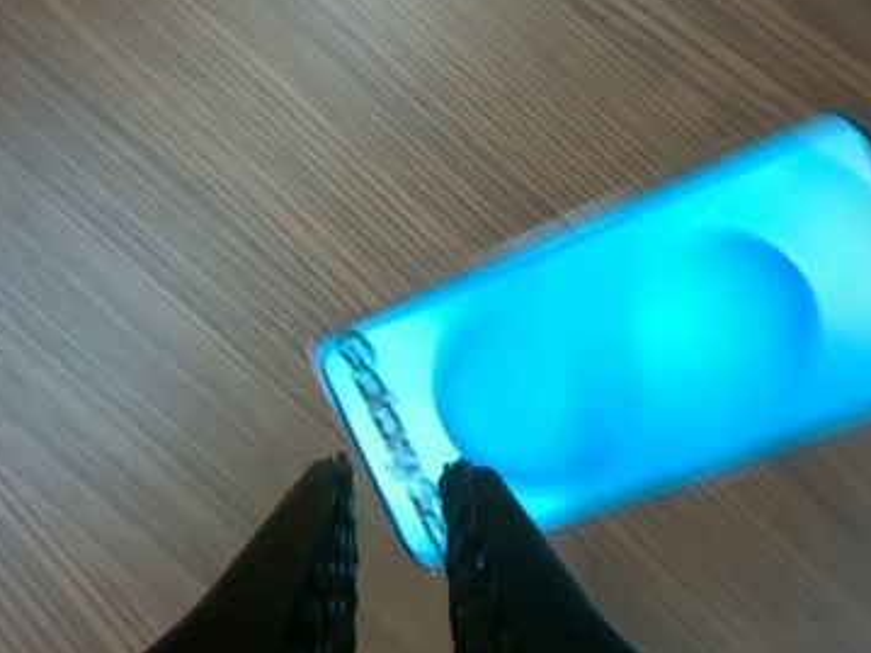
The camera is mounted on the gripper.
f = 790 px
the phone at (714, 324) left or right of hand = right
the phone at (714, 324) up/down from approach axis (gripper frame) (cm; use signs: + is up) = -3.3
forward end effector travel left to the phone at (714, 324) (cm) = 9.0
